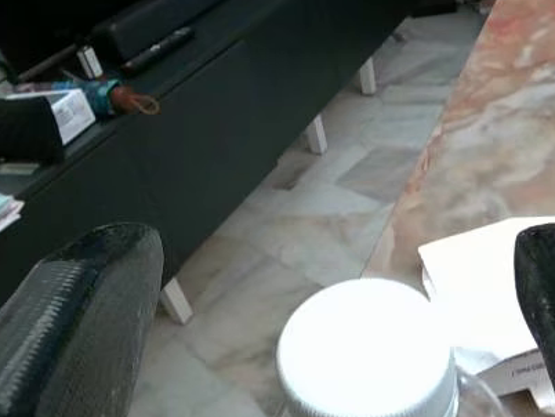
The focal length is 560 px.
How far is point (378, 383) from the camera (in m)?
0.082
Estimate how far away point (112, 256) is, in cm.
7.8
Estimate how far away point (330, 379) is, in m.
0.084
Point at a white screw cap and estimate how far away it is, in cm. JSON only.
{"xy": [366, 361], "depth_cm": 8.6}
